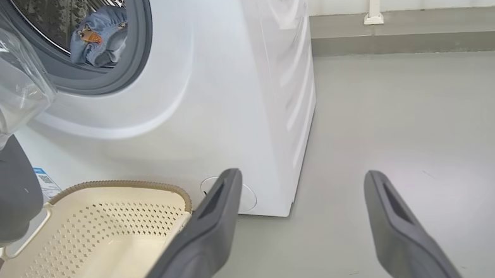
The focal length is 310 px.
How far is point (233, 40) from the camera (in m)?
0.369
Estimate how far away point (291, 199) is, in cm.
58.5
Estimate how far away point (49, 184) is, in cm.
62.0
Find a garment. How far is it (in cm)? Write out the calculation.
Pixel: (100, 32)
Opposite edges: (98, 9), (98, 66)
Size in pixels = 66 - 9 = 57 px
Physical size ≈ 9.4 cm
Distance from the camera = focal length * physical size / size in pixels = 310 * 9.4 / 57 = 51.1 cm
